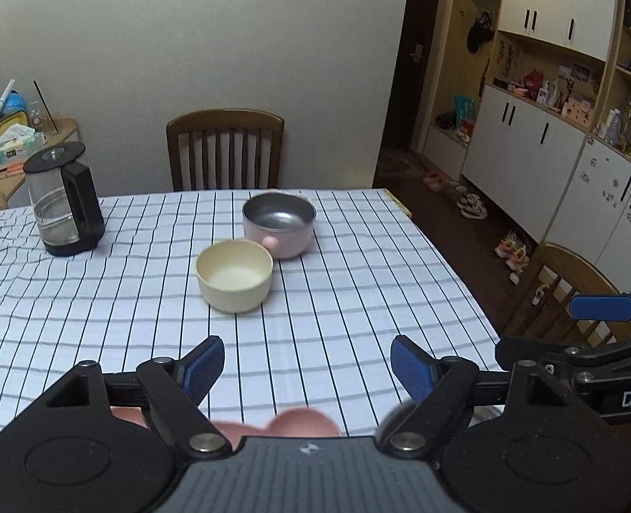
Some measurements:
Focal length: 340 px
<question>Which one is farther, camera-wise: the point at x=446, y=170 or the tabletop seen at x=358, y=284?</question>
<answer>the point at x=446, y=170</answer>
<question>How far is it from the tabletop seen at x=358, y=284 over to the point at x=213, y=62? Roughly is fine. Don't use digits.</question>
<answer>one hundred centimetres</answer>
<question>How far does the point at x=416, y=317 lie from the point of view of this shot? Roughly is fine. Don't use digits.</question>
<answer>fifty centimetres</answer>
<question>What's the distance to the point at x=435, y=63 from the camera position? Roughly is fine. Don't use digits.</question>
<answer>two hundred sixty centimetres</answer>
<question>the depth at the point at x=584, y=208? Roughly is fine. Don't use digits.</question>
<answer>one hundred forty-eight centimetres</answer>
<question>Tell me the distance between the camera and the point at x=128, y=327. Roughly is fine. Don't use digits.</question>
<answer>forty-two centimetres</answer>
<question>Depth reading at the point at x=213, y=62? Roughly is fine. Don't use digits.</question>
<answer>one hundred five centimetres</answer>
